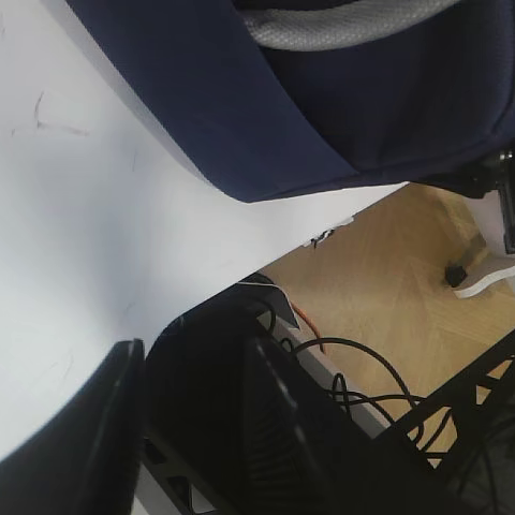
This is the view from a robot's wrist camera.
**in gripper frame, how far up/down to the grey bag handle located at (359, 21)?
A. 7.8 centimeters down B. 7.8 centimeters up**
B. 7.8 centimeters up

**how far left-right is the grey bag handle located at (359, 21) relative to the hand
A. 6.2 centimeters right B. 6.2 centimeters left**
A. 6.2 centimeters right

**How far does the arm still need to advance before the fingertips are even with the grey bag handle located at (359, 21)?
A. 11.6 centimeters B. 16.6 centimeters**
A. 11.6 centimeters

